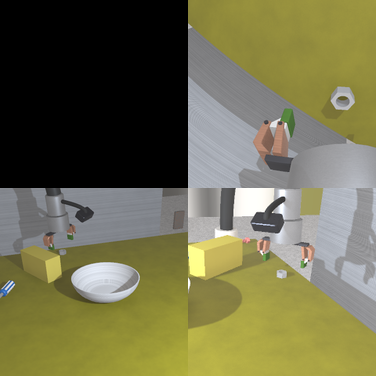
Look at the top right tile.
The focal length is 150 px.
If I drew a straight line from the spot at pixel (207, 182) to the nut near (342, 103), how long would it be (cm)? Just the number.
38.2

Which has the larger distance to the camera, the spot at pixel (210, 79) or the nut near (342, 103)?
spot at pixel (210, 79)

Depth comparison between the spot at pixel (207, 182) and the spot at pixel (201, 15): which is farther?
spot at pixel (207, 182)

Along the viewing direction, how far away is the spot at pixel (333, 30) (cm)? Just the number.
13.8

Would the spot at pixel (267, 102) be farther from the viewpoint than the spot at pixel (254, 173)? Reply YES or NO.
YES

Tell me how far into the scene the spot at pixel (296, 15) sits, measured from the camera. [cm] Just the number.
14.3

